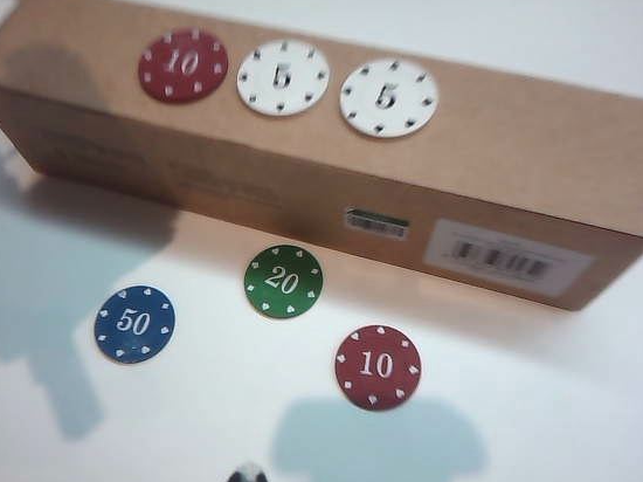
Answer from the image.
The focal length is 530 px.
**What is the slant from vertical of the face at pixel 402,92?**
~89°.

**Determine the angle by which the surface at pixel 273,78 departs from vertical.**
~89°.

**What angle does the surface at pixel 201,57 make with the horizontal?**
~1°.

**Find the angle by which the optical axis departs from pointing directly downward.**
~27°.

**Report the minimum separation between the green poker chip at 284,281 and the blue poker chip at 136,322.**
~3.6 centimeters.

